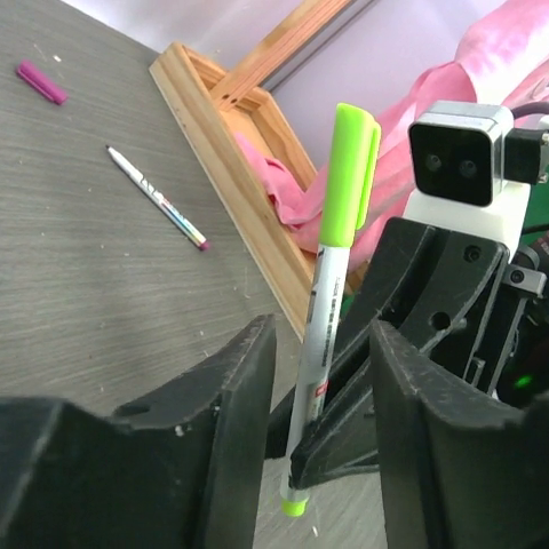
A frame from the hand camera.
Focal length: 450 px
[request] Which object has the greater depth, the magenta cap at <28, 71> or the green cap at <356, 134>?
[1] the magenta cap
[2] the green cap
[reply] 1
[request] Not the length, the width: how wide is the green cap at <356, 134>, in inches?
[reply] 0.5 in
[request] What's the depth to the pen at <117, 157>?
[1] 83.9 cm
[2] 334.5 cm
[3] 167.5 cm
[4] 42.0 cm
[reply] 4
